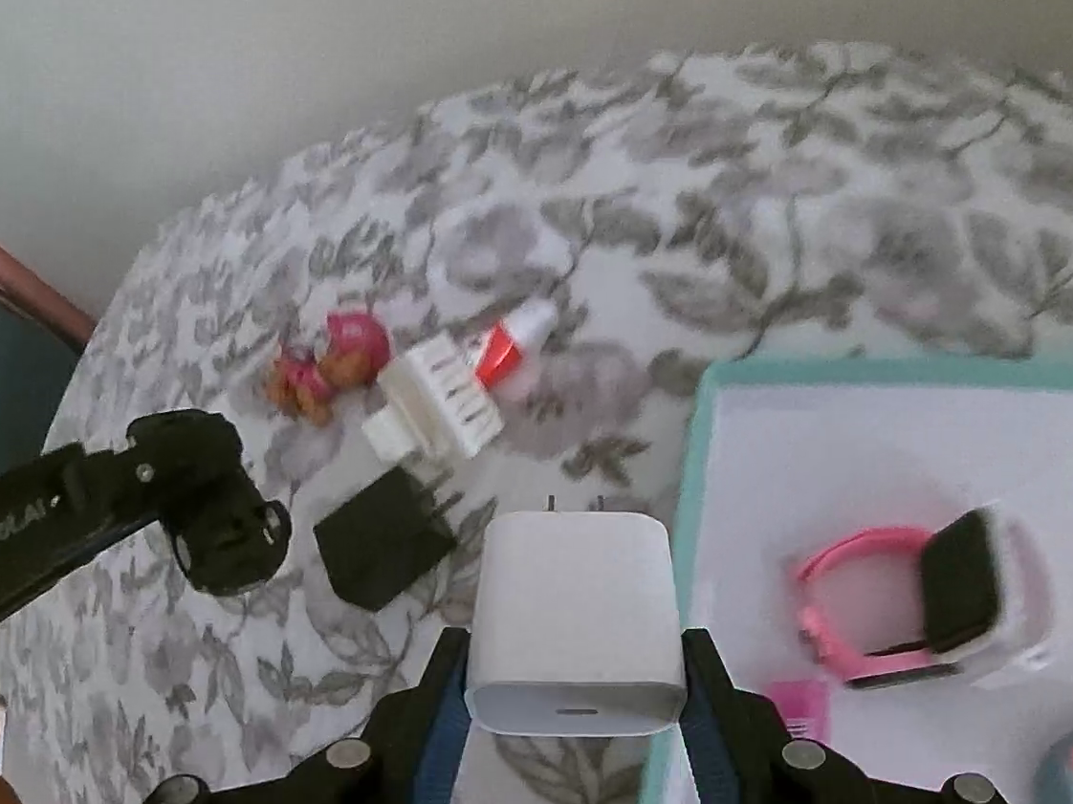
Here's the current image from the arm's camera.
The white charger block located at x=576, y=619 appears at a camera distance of 10.9 cm.
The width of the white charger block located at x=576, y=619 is 3.9 cm.
